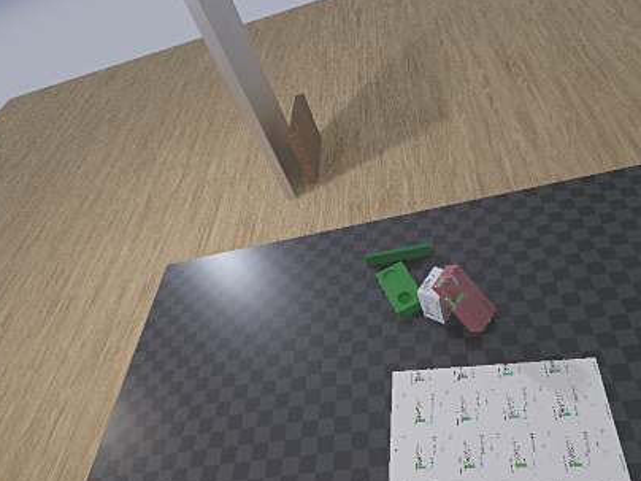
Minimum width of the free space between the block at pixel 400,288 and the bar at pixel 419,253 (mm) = 22
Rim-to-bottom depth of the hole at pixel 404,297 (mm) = 10
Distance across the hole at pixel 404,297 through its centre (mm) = 27
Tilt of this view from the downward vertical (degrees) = 50
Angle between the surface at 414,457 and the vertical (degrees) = 90
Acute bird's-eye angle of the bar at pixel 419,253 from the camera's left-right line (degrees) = 4
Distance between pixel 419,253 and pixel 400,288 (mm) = 94
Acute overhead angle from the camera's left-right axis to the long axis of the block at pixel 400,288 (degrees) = 73
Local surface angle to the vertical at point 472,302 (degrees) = 34
